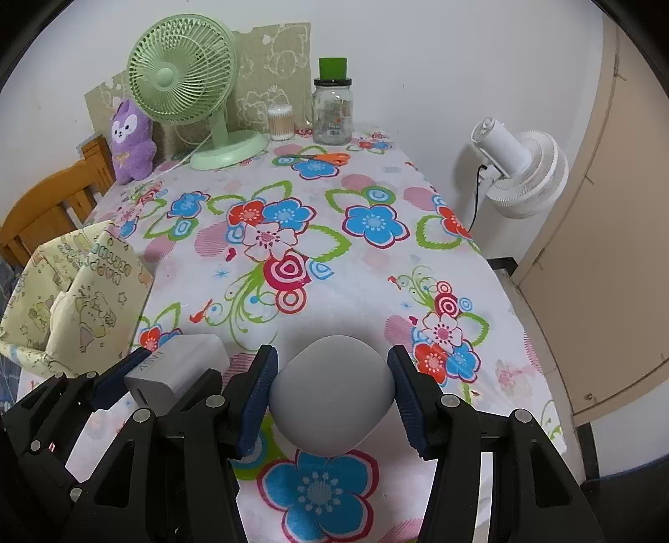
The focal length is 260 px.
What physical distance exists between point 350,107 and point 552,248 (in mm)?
1086

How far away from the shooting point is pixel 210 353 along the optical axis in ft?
0.431

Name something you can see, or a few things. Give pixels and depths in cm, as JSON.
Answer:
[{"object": "charger", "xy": [176, 372], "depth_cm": 10.7}, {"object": "rounded grey case", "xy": [333, 395], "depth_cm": 9.7}]

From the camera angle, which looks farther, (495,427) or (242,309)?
(242,309)

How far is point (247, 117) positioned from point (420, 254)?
1.725 ft

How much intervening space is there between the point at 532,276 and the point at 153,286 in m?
1.445

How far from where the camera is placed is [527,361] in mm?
192

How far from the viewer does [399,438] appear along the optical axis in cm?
16.3

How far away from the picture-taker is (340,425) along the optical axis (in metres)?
0.090

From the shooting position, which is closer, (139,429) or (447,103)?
(139,429)

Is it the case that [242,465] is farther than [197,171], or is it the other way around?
[197,171]

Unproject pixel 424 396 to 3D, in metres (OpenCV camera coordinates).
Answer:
(0.032, 0.038, 0.080)

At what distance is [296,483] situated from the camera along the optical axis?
14.2 cm

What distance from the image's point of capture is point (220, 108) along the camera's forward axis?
1.222ft

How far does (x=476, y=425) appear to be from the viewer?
0.062m

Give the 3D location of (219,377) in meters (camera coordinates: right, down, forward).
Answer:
(-0.063, 0.051, 0.128)

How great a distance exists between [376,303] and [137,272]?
0.834 feet

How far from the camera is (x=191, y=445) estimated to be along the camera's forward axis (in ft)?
0.176
